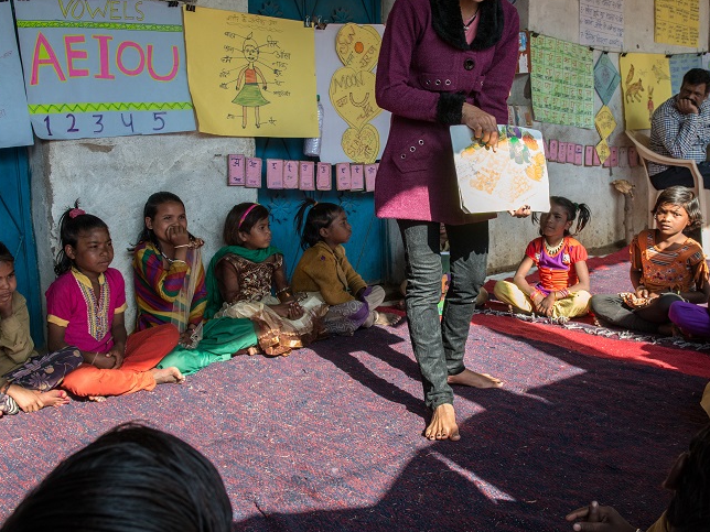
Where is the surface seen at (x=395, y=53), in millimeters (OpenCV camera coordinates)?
(134, -702, 2694)

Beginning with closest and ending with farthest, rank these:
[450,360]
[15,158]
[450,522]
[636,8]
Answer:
[450,522], [450,360], [15,158], [636,8]

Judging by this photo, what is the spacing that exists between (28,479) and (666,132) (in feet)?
16.7

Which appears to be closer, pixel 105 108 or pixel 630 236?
pixel 105 108

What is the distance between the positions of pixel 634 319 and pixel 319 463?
233 cm

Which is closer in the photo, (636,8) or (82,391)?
(82,391)

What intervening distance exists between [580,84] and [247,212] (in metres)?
3.27

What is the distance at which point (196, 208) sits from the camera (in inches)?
175

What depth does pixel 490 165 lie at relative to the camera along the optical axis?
2.69 m

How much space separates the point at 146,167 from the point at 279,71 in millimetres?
960

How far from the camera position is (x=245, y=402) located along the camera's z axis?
3353 millimetres

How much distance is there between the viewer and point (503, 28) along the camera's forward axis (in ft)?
9.21

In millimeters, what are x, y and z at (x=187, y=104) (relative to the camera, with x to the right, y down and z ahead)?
(-862, -841, 4311)

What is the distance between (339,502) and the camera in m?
2.42

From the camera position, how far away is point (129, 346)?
396 cm

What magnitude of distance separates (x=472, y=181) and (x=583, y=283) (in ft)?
7.43

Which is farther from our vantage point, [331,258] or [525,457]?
[331,258]

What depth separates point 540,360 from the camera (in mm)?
3758

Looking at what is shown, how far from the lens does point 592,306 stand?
15.2 ft

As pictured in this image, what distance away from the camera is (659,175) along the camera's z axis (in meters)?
6.13

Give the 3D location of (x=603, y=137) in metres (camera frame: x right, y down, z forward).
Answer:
(2.07, -1.08, 6.70)

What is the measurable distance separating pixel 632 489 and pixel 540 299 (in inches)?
93.9

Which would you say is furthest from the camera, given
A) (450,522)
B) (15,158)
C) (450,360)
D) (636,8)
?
(636,8)
